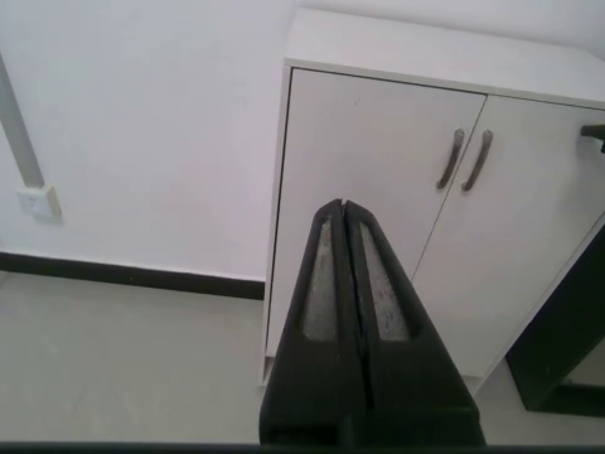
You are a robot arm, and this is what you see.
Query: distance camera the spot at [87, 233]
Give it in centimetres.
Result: 95.8 cm
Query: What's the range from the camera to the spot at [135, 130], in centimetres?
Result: 79.1 cm
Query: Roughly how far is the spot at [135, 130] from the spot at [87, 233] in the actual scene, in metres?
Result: 0.314 m
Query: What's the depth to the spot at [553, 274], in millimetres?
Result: 633 mm
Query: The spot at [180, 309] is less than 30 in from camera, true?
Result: no
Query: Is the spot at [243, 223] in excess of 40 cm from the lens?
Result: yes
